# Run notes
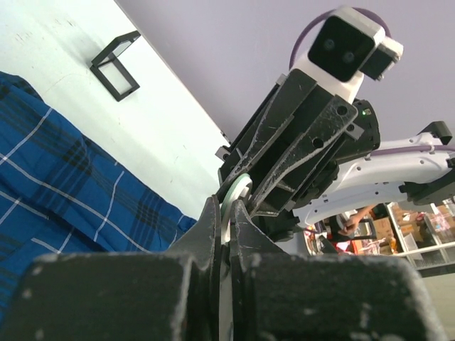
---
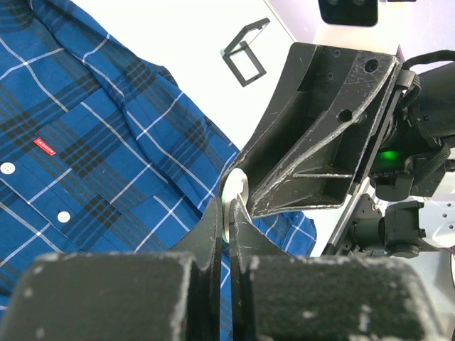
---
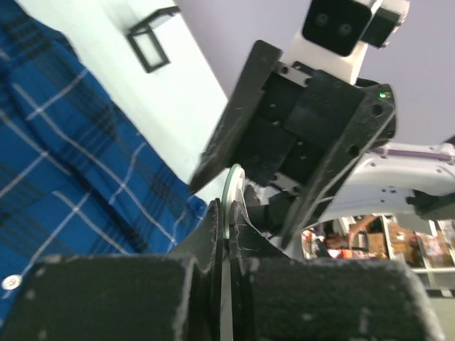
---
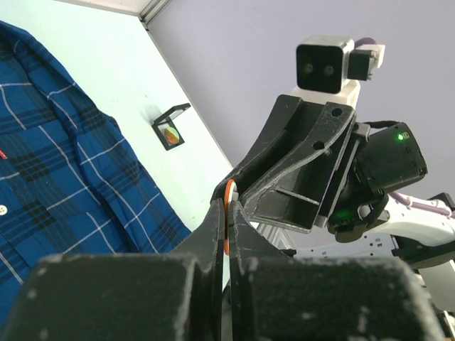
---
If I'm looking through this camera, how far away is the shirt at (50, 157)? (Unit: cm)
39.9 centimetres
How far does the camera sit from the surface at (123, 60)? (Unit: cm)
64.2 centimetres
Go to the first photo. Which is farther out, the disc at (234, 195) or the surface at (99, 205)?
The surface at (99, 205)
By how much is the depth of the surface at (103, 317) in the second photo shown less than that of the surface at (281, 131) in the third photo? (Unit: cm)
18.9 centimetres
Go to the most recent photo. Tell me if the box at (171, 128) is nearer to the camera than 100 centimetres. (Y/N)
Y
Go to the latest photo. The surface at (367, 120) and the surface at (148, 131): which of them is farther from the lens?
The surface at (367, 120)
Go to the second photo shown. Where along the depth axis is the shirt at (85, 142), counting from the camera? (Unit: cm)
34.3 centimetres
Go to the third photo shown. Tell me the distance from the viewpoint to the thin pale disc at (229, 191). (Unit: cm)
14.5 centimetres
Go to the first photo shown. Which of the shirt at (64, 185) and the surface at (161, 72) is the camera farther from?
The surface at (161, 72)
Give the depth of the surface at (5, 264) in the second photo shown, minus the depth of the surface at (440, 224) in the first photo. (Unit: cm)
-343.1 centimetres
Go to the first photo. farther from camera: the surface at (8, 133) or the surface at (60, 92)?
The surface at (60, 92)
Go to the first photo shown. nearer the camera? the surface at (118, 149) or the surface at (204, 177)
The surface at (118, 149)
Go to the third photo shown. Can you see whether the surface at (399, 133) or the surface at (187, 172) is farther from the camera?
The surface at (399, 133)
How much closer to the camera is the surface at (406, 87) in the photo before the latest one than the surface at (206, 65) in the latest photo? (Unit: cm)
17.3 centimetres
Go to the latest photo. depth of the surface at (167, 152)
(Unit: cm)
63.2 centimetres
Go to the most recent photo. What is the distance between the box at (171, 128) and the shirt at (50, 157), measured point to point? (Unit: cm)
31.2 centimetres
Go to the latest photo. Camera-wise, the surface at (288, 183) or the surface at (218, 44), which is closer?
The surface at (288, 183)
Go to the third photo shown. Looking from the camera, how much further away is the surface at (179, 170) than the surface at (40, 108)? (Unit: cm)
19.8 centimetres
